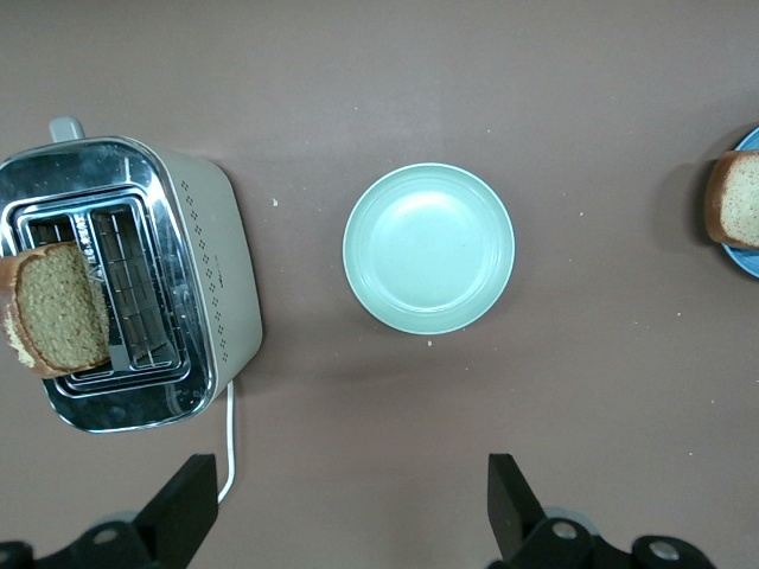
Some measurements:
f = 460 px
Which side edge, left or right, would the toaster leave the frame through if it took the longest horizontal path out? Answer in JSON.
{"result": "right"}
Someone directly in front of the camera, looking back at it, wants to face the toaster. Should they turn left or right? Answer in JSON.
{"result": "right"}
